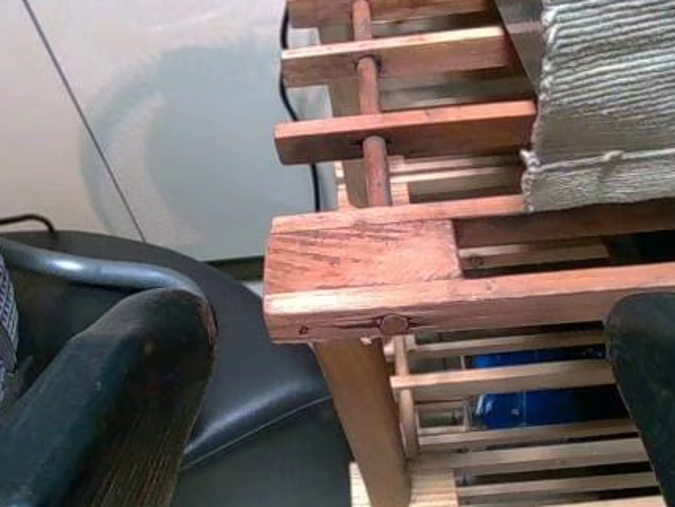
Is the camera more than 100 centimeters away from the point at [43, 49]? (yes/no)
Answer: No
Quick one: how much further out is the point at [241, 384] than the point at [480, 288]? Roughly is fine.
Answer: 36 centimeters
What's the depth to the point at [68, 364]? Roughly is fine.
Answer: 7 centimeters
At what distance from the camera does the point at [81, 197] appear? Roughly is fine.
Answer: 85 centimeters
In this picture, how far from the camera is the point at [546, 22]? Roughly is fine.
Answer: 12 centimeters
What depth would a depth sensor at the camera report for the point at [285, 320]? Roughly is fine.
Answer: 18 centimeters
